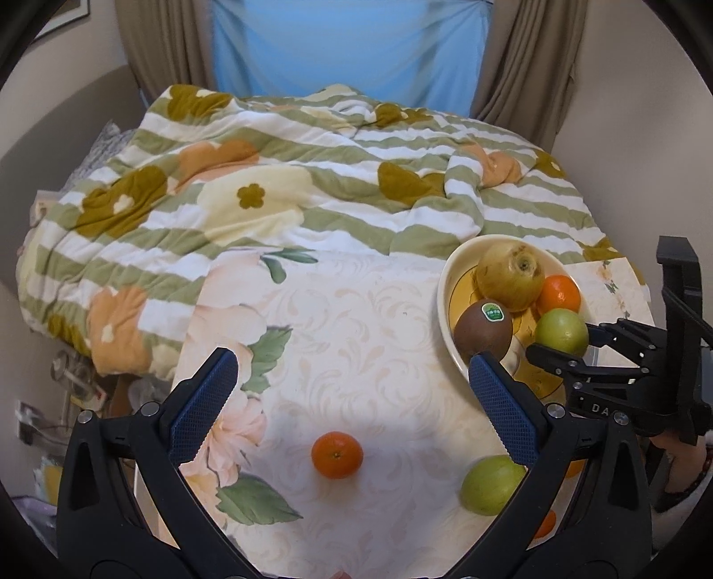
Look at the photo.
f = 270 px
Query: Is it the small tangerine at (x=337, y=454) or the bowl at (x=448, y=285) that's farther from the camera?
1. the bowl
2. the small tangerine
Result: 1. the bowl
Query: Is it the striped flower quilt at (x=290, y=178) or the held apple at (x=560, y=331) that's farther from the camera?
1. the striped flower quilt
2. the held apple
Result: 1. the striped flower quilt
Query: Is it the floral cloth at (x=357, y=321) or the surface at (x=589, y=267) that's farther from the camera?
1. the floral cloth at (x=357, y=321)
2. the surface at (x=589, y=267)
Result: 2. the surface at (x=589, y=267)
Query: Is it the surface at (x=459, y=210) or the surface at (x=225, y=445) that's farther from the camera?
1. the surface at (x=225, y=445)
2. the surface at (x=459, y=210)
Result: 2. the surface at (x=459, y=210)
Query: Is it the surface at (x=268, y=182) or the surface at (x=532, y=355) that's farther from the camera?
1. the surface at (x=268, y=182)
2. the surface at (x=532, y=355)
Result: 1. the surface at (x=268, y=182)
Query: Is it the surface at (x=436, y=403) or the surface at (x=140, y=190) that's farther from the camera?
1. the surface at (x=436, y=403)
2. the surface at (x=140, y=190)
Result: 2. the surface at (x=140, y=190)
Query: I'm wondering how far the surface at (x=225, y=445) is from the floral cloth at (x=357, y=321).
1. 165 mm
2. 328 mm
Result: 1. 165 mm
